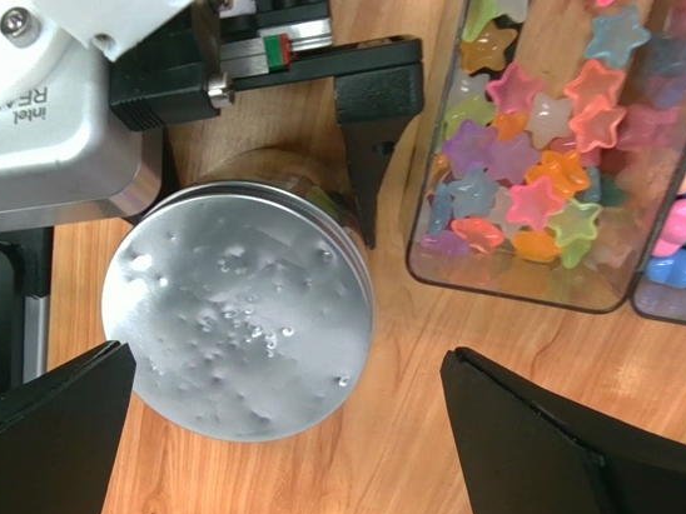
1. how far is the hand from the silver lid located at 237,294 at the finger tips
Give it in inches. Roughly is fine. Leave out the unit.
1
